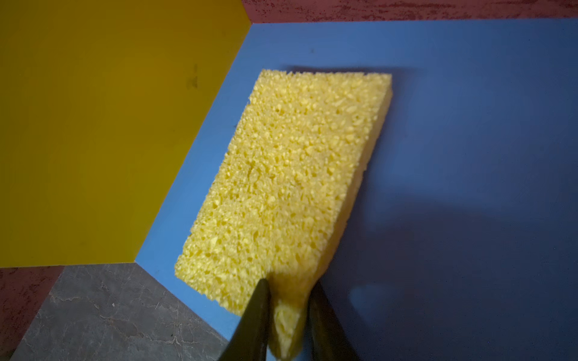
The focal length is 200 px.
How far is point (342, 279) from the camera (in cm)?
9.7
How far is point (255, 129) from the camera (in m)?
0.117
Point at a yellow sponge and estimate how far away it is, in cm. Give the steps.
Location: (268, 228)
Endpoints: (235, 313), (324, 73)
Size in pixels = sqrt((324 - 235)^2 + (313 - 73)^2) = 256 px
Real size ≈ 12.2 cm
Depth = focal length * real size / size in pixels = 200 * 12.2 / 256 = 9.5 cm
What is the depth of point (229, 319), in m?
0.108
